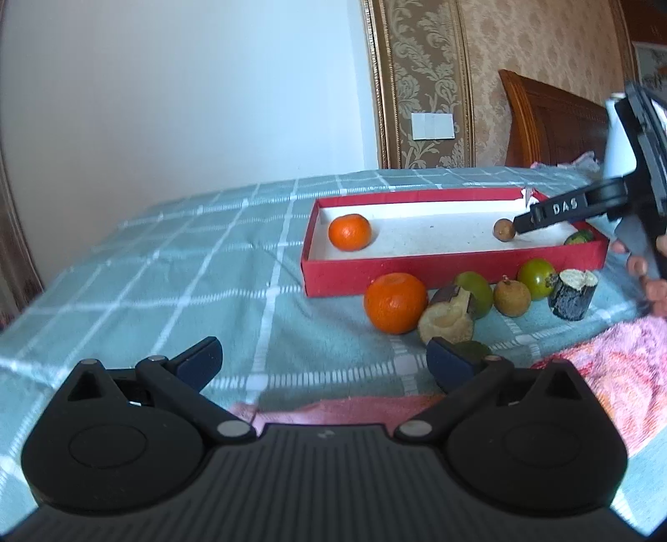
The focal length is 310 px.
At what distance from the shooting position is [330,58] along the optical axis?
809 mm

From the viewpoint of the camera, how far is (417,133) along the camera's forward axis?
895 millimetres

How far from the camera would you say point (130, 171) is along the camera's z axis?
30.08 inches

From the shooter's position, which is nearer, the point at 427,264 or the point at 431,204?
the point at 427,264

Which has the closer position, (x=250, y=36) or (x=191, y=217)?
(x=191, y=217)

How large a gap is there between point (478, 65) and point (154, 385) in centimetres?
132.4

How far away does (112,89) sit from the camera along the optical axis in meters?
0.646

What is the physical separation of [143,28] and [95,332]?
0.902 metres

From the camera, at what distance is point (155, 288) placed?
0.297 m

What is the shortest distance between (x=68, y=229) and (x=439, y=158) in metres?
1.254

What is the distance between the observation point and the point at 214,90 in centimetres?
75.4

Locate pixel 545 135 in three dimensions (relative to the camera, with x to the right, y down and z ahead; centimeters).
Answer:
(92.7, -54.0, 98.3)

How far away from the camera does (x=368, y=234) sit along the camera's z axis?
12.34 inches

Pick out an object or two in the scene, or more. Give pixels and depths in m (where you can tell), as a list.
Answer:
- red box (450, 266): 0.229 m
- brown longan (504, 229): 0.299 m
- small orange (349, 232): 0.306 m
- green fruit (579, 238): 0.233 m
- pink towel (604, 375)
- green-yellow fruit (537, 277): 0.199 m

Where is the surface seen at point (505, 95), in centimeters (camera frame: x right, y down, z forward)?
(75.7, -70.2, 99.8)

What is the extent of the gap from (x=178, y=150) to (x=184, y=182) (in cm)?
10.0

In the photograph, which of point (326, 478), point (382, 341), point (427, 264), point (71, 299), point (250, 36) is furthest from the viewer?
point (250, 36)

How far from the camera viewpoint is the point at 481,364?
0.305ft
